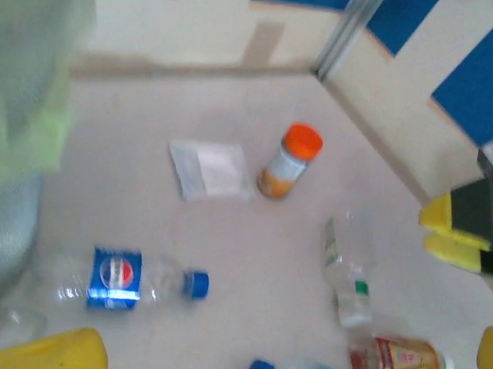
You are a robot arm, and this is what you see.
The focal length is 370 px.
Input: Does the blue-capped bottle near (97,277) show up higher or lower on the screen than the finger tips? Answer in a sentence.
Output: The blue-capped bottle near (97,277) is higher in the frame.
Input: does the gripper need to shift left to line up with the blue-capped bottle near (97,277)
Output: Yes.
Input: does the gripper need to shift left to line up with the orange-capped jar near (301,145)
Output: No.
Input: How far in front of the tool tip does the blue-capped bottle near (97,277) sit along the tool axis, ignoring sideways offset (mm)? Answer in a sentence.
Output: The remaining forward travel before the fingers are even with the blue-capped bottle near (97,277) is 193 mm.
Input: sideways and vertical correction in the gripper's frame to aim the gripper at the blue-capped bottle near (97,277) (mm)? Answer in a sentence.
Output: The sideways and vertical offset from the gripper's axis to the blue-capped bottle near (97,277) is 165 mm to the left and 121 mm down.
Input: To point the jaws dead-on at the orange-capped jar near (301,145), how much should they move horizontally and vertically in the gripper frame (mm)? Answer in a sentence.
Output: To center the orange-capped jar near (301,145) on the tool axis, the gripper moves 17 mm to the right and 61 mm down.
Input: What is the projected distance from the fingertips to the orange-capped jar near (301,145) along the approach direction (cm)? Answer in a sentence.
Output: Along the tool axis, the orange-capped jar near (301,145) sits beyond the tool tip by 39.4 cm.
